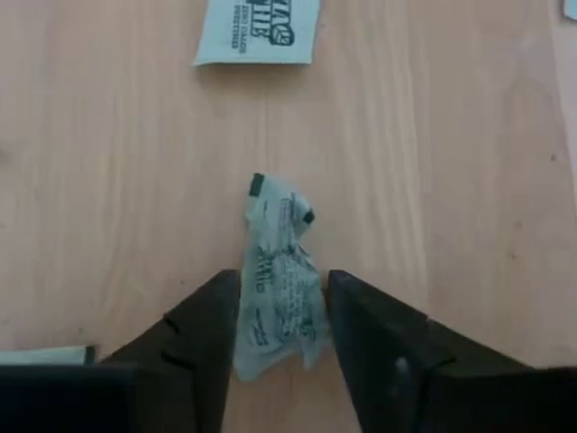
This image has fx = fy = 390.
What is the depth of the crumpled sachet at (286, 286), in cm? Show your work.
Real size ≈ 4.7 cm
Edges: (280, 359), (295, 192)
Size in the image = √((295 - 280)² + (359 - 192)²) = 168 px
Distance = focal length · real size / size in the image = 390 · 4.7 / 168 = 10.9 cm
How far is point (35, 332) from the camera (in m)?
0.111
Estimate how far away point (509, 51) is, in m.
0.125
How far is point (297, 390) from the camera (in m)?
0.108
